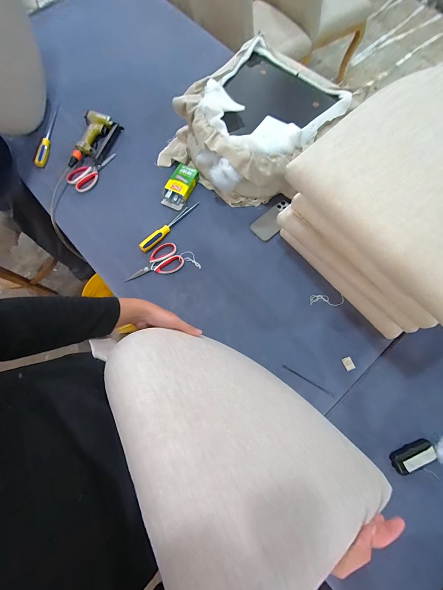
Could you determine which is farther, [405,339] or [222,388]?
[405,339]

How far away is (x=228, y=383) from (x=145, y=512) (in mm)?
223

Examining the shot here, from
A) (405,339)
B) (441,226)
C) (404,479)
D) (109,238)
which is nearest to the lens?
(441,226)

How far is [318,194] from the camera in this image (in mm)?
506

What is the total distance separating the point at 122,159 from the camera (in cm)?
88.5

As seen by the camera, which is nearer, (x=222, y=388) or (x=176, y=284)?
(x=222, y=388)

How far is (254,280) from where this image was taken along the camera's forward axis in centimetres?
74.4

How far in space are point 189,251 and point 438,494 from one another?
913 millimetres

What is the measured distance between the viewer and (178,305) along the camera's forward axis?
75.6 centimetres

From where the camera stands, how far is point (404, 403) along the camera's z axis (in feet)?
2.149

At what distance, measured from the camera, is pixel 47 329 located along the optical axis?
1.378ft

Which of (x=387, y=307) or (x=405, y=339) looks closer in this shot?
(x=387, y=307)

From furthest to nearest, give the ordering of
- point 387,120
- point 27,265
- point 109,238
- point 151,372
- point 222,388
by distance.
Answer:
point 27,265, point 109,238, point 387,120, point 222,388, point 151,372

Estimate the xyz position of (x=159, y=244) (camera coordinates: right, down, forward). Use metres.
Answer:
(-0.202, -0.163, 0.786)

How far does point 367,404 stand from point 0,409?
0.773m

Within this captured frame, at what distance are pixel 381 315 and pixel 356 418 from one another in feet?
0.944

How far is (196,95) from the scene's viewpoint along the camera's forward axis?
0.771 m

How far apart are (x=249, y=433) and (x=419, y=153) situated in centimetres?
57.4

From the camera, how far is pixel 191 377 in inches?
14.25

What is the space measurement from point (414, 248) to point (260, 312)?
38.7cm

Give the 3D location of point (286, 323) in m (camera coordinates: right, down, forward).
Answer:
(0.191, 0.084, 0.711)

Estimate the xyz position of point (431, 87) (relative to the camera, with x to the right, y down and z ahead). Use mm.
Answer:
(411, -406, 476)

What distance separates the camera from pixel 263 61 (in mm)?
834
